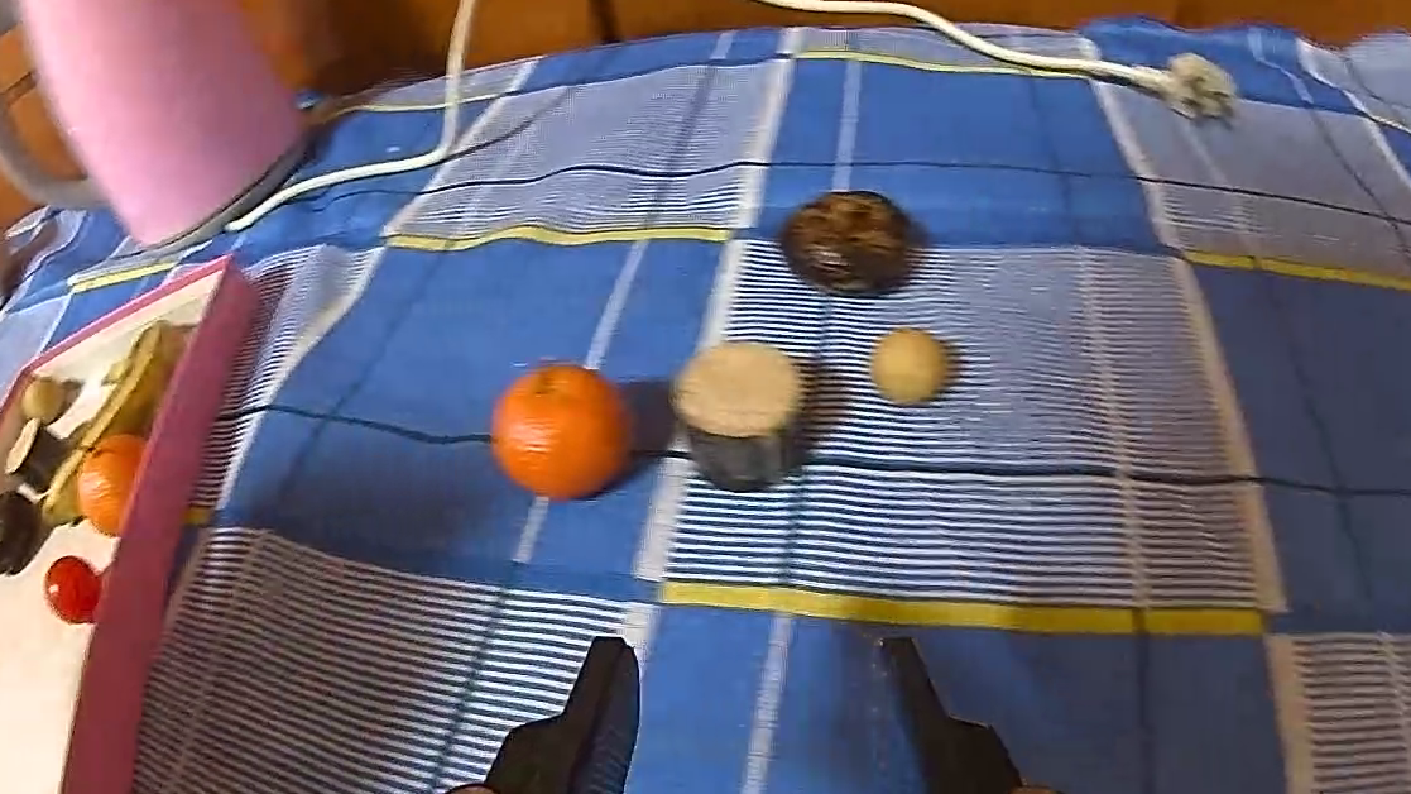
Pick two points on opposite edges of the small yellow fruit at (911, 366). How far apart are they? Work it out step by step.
Physical size ≈ 2.4 cm
Edge pixels: (870, 366), (950, 366)
Apparent size = 950 - 870 = 80 px
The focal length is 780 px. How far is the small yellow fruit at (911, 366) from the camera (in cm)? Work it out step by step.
Depth = focal length × physical size / apparent size = 780 × 2.4 / 80 = 23.4 cm
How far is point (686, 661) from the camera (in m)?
0.188
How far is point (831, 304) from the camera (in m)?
0.268
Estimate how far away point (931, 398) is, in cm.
23.5
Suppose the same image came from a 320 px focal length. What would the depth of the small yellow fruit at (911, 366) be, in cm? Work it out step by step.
Depth = focal length × physical size / apparent size = 320 × 2.4 / 80 = 9.6 cm
